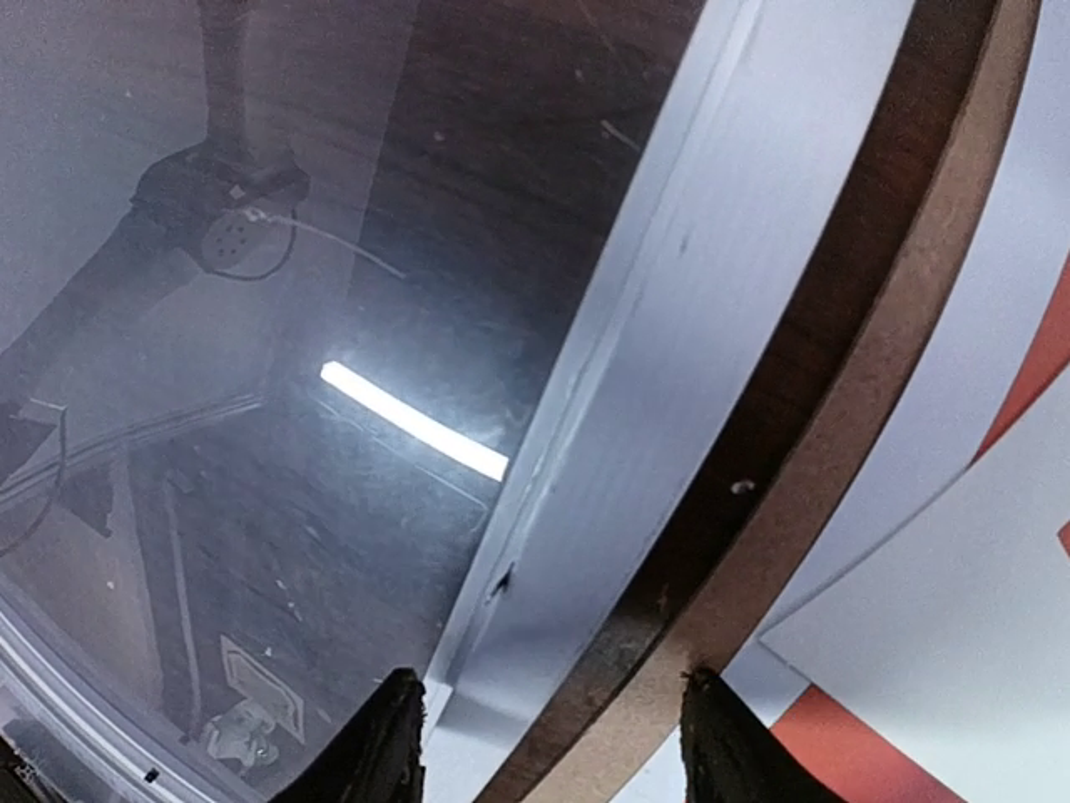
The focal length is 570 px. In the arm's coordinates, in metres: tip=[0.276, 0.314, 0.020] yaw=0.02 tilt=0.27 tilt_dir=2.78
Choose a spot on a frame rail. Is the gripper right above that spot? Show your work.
Frame rail: at (669, 385)
Going straight down, the gripper lands at: (552, 700)
Error right in the image: about 0.015 m
Error up in the image: about 0.061 m
Image right, in the arm's axes = (cos(yaw), sin(yaw)) = (cos(0.02), sin(0.02)) = (1.000, 0.020)
Image up, in the arm's axes = (-sin(yaw), cos(yaw)) = (-0.020, 1.000)
Move = error right * image right + error up * image up = 0.015 * (1.000, 0.020) + 0.061 * (-0.020, 1.000) = (0.014, 0.061) m
Target = tip + move = (0.276, 0.314) + (0.014, 0.061) = (0.290, 0.375) m
Distance to move = sqrt(0.014^2 + 0.061^2) = 0.063 m
Lined up (within 0.02 m)? 0.063 >= 0.02, so no
